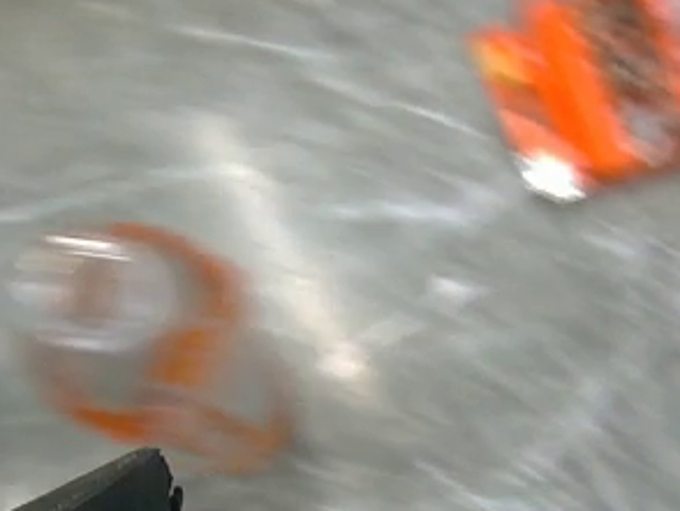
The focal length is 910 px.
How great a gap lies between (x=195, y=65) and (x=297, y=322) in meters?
0.146

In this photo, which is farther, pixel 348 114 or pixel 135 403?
pixel 348 114

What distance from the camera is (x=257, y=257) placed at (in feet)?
1.538

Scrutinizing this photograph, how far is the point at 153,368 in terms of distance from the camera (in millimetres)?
267

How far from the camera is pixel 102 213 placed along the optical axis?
0.478 m

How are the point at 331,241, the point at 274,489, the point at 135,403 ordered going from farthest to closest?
the point at 331,241
the point at 274,489
the point at 135,403

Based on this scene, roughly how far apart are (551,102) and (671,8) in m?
0.082

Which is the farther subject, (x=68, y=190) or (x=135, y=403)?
(x=68, y=190)

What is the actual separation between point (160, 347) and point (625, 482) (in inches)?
10.51

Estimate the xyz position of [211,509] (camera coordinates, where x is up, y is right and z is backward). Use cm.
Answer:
(-12.2, -6.1, -43.5)

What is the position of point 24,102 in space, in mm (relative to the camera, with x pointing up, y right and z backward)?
(76, -158, -497)

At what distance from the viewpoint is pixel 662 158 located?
0.457 m

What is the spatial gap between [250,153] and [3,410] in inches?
6.85

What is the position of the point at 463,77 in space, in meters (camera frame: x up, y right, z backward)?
(0.094, 0.067, -0.493)

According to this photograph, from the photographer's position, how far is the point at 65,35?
50.6 cm

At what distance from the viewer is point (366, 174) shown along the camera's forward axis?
47.9cm

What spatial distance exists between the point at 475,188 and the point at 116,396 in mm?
258

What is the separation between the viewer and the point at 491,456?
436 mm

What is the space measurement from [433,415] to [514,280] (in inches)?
3.17

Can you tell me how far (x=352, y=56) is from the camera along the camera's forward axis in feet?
1.633

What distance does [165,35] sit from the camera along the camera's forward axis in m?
0.504

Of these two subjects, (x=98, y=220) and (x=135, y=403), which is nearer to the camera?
(x=135, y=403)

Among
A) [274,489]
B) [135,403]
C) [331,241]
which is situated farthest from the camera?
[331,241]
